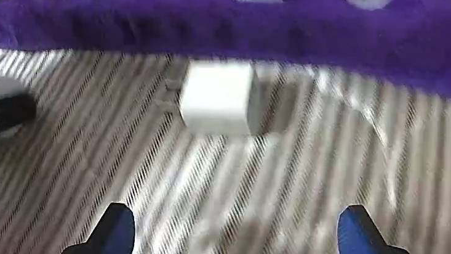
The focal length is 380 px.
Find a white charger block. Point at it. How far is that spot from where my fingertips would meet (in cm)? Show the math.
Where the fingertips would meet: pixel (239, 217), depth ≈ 12.9 cm
White charger block: pixel (223, 100), depth ≈ 15.1 cm
Forward = object depth − fingertip depth = 15.1 − 12.9 = 2.2 cm
Right of the fingertips ≈ -0.6 cm
Down from the fingertips ≈ -4.1 cm
Total distance = √(forward² + right² + down²) = √(2.2² + (-0.6)² + (-4.1)²) = 4.7 cm
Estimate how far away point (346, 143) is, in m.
0.16
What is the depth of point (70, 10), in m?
0.20
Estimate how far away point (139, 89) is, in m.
0.20
